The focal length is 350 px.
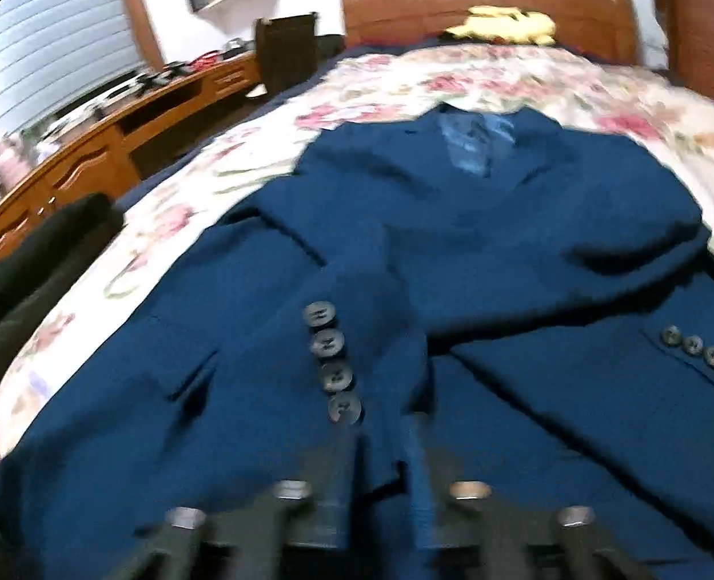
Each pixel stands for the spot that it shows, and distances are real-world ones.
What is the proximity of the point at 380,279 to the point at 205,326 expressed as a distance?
108 millimetres

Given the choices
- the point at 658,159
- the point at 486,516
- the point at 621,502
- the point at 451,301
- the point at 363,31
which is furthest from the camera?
the point at 363,31

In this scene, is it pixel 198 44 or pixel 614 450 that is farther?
pixel 198 44

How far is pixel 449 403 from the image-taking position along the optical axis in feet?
0.476

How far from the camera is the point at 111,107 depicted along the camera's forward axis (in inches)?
43.82

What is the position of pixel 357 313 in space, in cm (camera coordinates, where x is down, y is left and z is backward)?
(1.1, 0.0, -16.5)

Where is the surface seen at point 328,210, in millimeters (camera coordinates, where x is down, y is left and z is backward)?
(-58, 21, -257)

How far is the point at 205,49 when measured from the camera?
1.662 meters

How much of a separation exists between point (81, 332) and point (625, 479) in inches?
18.51

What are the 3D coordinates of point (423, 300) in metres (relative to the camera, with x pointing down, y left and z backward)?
(0.005, -0.033, -0.176)

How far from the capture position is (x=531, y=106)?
49.5 centimetres

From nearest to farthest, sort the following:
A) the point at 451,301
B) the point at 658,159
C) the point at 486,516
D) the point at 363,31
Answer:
the point at 486,516 < the point at 451,301 < the point at 658,159 < the point at 363,31

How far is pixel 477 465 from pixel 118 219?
573 mm

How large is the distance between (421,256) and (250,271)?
0.112 meters

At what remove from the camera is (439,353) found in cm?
16.4

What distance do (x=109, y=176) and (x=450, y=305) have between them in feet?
4.254

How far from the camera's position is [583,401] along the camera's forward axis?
0.424 ft

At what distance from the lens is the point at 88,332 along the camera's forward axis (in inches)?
11.92

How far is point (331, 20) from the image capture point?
1.516 m

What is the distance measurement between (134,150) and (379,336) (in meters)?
1.379

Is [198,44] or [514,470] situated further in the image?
[198,44]

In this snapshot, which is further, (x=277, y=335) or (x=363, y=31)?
(x=363, y=31)

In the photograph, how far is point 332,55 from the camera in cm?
147.0
